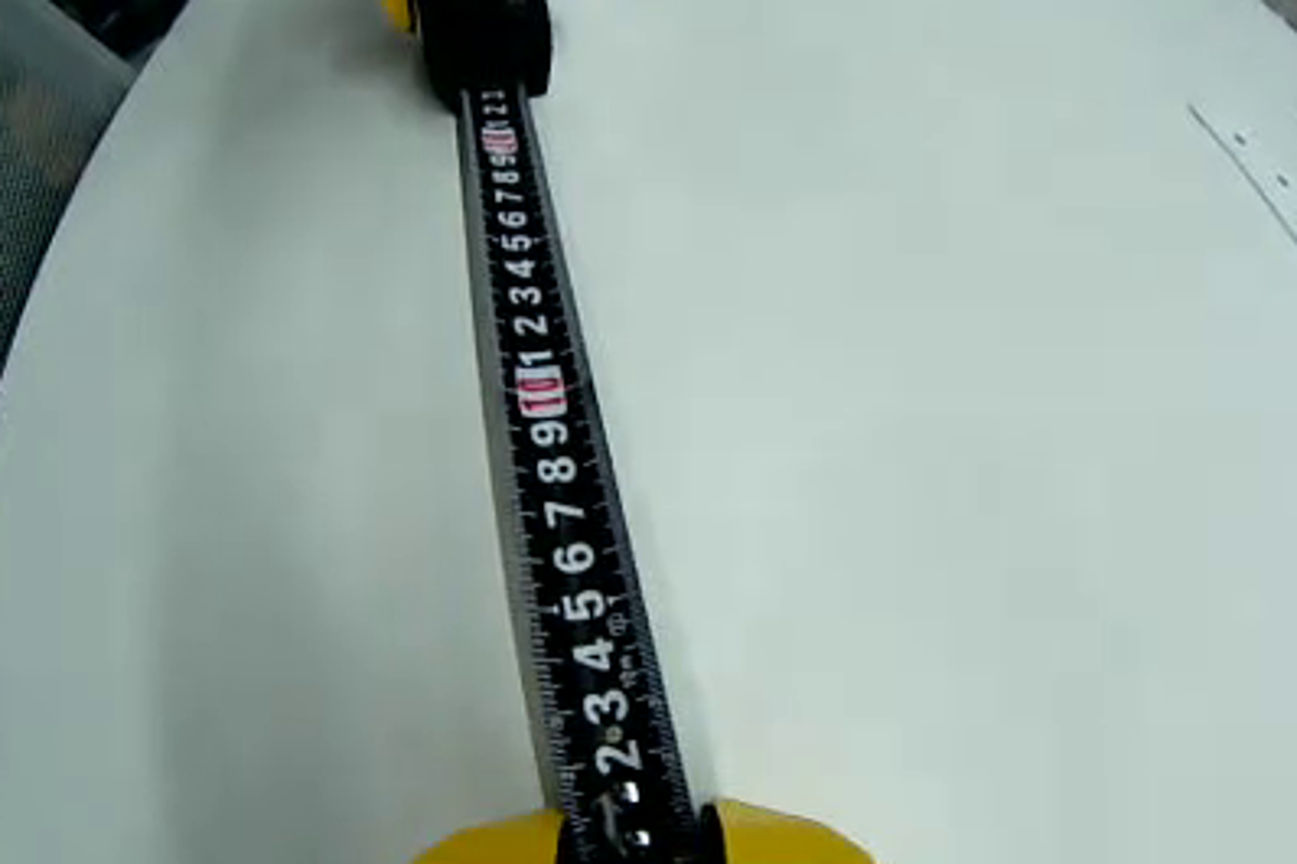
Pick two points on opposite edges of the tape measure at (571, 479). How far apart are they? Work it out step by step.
True size: about 2.4 cm
Edge pixels: (500, 496), (611, 470)
Size in the image = sqrt((611 - 500)^2 + (496 - 470)^2) = 114 px
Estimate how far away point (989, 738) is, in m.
0.131
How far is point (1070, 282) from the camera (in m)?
0.186
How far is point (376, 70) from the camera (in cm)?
23.5
